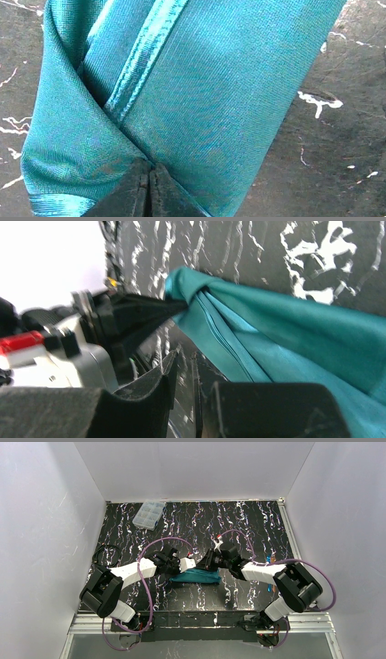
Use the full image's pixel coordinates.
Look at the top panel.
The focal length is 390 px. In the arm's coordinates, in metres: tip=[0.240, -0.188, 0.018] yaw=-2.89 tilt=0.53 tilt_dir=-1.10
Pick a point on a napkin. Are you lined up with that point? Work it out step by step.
Napkin: pixel (202, 38)
Spot straight below the gripper: (150, 160)
Offset right in the image: about 0.019 m
Offset up in the image: about 0.051 m
Image right, in the arm's axes = (cos(yaw), sin(yaw)) = (cos(-2.89), sin(-2.89)) = (-0.969, -0.249)
Image up, in the arm's axes = (-sin(yaw), cos(yaw)) = (0.249, -0.969)
Move = offset right * image right + offset up * image up = 0.019 * (-0.969, -0.249) + 0.051 * (0.249, -0.969) = (-0.006, -0.054) m
New position = tip + move = (0.240, -0.188) + (-0.006, -0.054) = (0.234, -0.242) m
Length of the move = sqrt((-0.006)^2 + (-0.054)^2) = 0.054 m
Lined up (within 0.02 m)? 0.054 >= 0.02, so no
